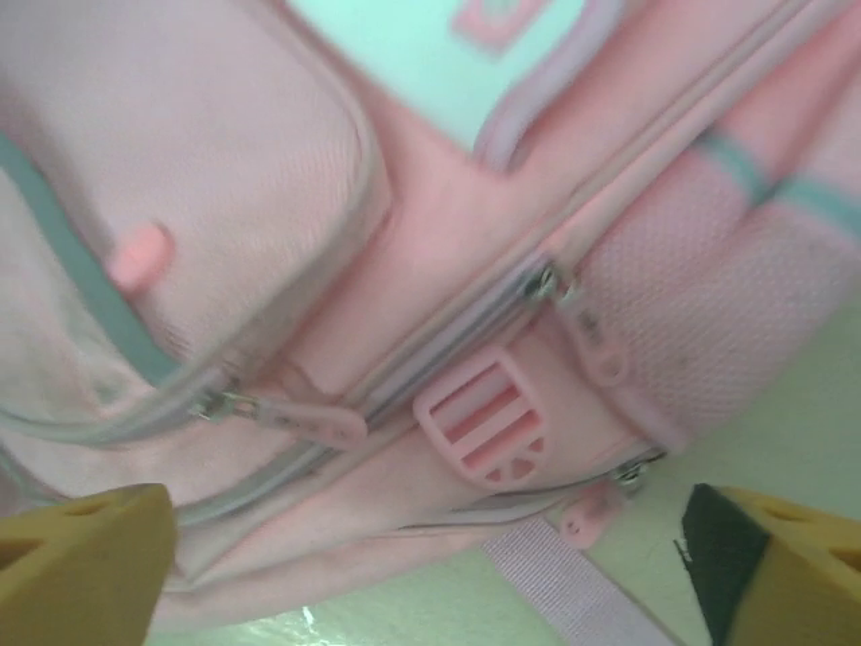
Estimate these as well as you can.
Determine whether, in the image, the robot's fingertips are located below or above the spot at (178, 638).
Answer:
Above
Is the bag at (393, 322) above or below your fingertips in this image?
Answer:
Above
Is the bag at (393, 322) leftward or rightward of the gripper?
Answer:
Left
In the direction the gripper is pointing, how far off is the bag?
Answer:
6.0 cm
